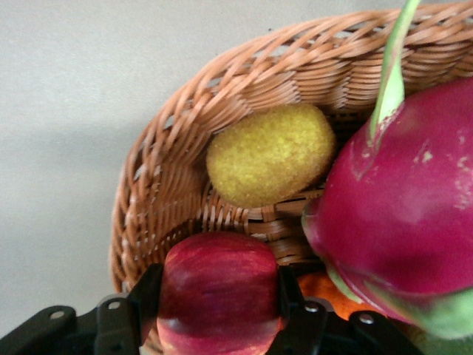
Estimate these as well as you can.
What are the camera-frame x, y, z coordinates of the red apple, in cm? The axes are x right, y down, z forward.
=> (-0.9, 4.6, 13.5)
